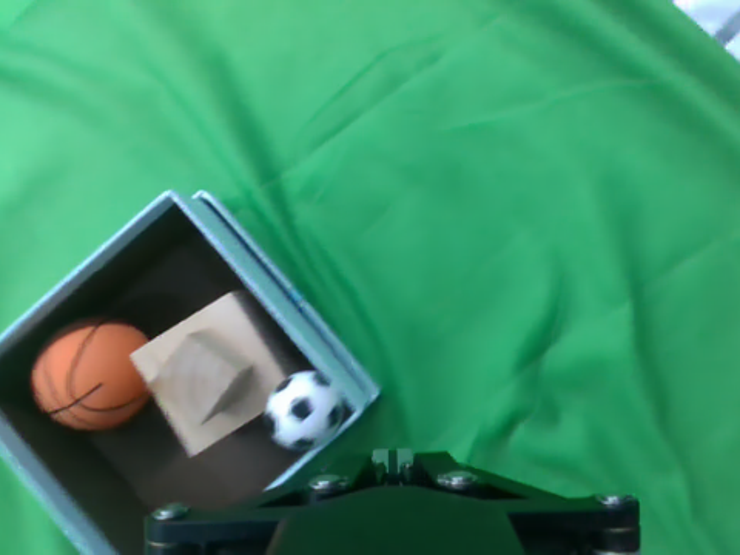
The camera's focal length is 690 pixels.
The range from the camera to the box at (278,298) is 36.8 cm.
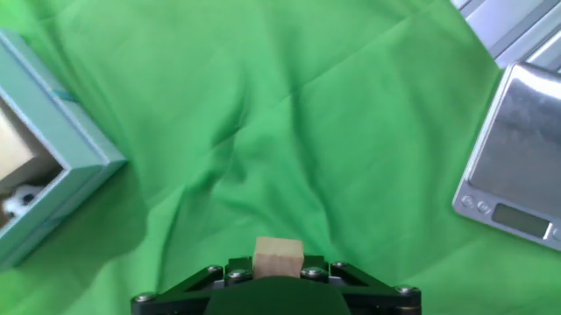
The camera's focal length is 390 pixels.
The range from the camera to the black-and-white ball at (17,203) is 31.3 cm.
